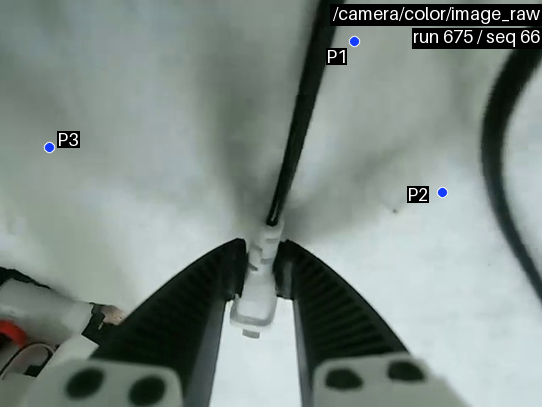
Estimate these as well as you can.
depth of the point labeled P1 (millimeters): 78
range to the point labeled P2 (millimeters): 94
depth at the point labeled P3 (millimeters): 126
